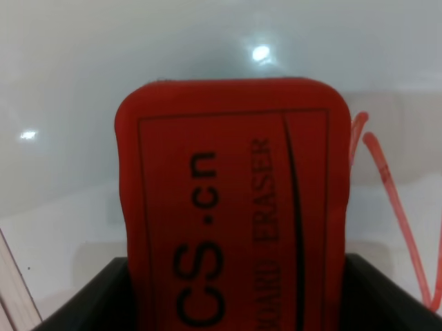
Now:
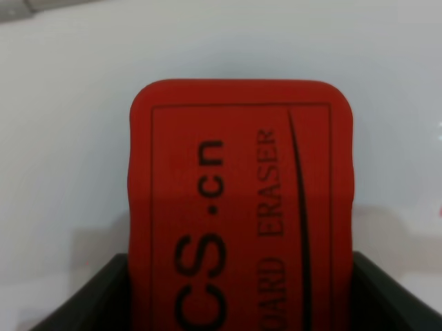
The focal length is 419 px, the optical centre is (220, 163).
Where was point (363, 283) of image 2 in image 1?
on the gripper
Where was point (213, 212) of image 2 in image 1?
moved
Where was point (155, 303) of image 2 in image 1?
moved
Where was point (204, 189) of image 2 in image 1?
moved
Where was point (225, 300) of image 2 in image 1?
moved
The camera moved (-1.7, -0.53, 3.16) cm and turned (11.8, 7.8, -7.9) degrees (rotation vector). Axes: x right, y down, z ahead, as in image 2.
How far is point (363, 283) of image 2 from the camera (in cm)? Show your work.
Same point in image 1: it moves with the camera, so can't triangulate
Estimated depth ≈ 9.0 cm
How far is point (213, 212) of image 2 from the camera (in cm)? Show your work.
Same point in image 1: it moved, so can't triangulate
Estimated depth ≈ 9.2 cm
